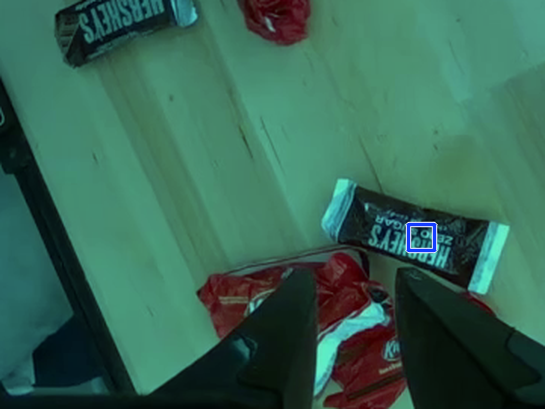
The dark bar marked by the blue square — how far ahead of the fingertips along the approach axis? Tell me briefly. Something like 9.5cm.
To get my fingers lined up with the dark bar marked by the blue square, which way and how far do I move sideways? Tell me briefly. That's 3.1cm right.
